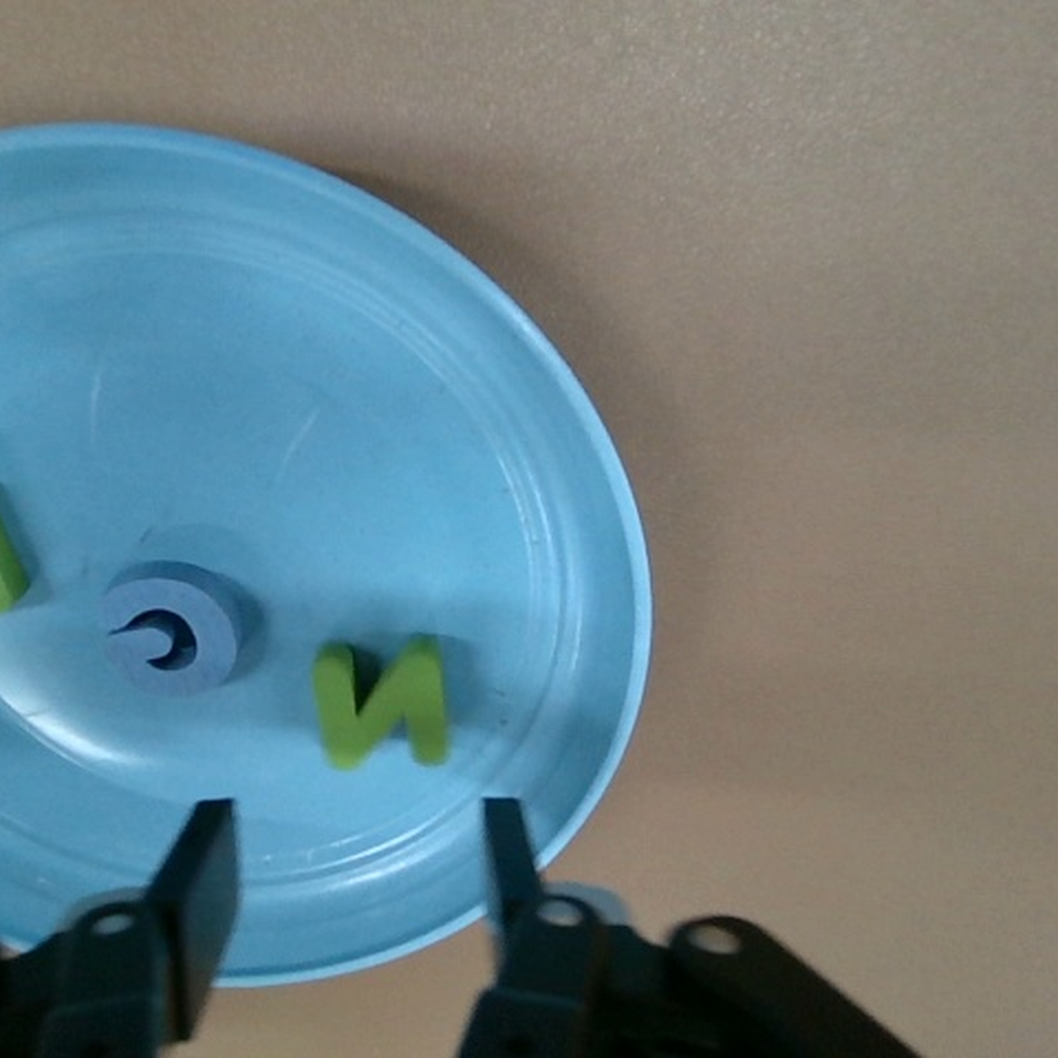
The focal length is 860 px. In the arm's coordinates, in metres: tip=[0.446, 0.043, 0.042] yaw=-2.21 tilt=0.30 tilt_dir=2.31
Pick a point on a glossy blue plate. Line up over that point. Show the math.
Glossy blue plate: pixel (430, 355)
Where the gripper would land: (372, 730)
Error right in the image ~ 0.014 m
Error up in the image ~ 0.085 m
Image right, in the arm's axes = (cos(yaw), sin(yaw)) = (cos(-2.21), sin(-2.21)) = (-0.597, -0.803)
Image up, in the arm's axes = (-sin(yaw), cos(yaw)) = (0.803, -0.597)
Move = error right * image right + error up * image up = 0.014 * (-0.597, -0.803) + 0.085 * (0.803, -0.597) = (0.060, -0.062) m
New position = tip + move = (0.446, 0.043) + (0.060, -0.062) = (0.506, -0.019) m
Distance to move = sqrt(0.060**2 + (-0.062)**2) = 0.086 m
Lined up before moving (within 0.02 m)? 0.086 >= 0.02, so no
